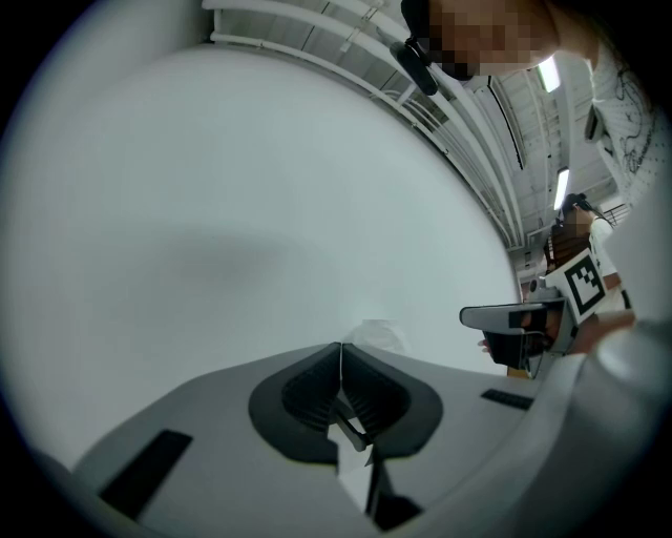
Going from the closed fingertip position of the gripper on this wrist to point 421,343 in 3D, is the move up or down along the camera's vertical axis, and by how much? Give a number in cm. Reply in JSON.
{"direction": "down", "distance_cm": 12.4}

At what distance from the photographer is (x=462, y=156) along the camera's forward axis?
2.157 ft

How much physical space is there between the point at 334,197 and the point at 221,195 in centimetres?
19.6

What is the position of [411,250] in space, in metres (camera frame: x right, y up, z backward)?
(0.187, 0.045, -0.377)

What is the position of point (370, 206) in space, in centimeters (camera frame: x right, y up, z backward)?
(7.4, 13.9, -33.7)

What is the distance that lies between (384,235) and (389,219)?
5.6 centimetres

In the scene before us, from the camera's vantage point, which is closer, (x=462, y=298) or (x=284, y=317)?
(x=284, y=317)

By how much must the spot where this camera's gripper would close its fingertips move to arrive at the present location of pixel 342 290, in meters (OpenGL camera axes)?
(0.001, 0.017, -0.145)

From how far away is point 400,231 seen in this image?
0.373 metres

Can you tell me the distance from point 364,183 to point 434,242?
28.8cm

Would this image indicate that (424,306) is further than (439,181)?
No

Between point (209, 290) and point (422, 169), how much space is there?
0.772m

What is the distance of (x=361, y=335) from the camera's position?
0.254 meters

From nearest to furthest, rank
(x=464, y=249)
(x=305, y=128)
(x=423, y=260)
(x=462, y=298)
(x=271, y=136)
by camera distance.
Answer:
(x=271, y=136), (x=305, y=128), (x=423, y=260), (x=462, y=298), (x=464, y=249)

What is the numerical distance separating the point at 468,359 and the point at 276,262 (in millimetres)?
737

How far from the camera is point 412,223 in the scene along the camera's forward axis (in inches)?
16.16

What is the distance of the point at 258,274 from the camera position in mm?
197

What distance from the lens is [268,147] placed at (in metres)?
0.241

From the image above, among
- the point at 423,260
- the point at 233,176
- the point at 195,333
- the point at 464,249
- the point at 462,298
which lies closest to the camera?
the point at 195,333

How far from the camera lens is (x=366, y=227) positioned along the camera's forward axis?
1.036 feet

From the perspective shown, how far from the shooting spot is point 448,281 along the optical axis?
1.479 feet

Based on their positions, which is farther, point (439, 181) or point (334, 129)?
point (439, 181)

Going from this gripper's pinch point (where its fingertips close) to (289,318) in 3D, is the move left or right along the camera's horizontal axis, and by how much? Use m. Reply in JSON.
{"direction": "left", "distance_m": 0.073}

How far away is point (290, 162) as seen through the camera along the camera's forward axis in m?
0.258

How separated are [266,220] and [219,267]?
0.093 m

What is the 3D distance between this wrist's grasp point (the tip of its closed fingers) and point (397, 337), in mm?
230

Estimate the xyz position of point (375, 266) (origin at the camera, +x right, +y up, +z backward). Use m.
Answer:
(0.075, 0.004, -0.303)
